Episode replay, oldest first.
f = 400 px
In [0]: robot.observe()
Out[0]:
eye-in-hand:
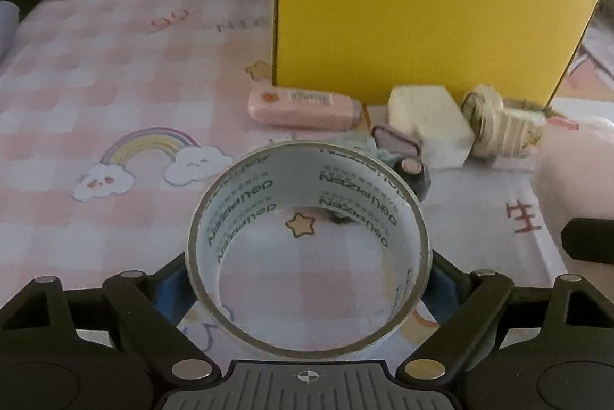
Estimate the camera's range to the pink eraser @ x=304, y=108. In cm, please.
about 24.9 cm
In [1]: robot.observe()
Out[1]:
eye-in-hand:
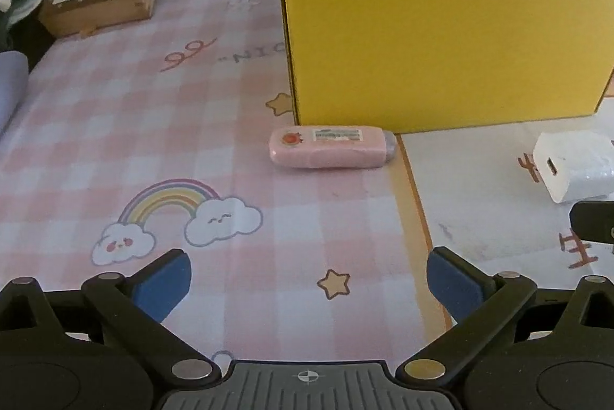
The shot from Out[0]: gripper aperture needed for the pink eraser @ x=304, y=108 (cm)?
about 2.5 cm
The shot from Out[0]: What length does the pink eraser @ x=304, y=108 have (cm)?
about 7.3 cm
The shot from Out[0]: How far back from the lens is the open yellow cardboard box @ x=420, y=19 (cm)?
about 22.9 cm
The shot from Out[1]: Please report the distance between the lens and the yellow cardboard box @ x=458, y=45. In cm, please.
about 20.3 cm
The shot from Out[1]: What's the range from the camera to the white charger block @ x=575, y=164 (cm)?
about 19.5 cm
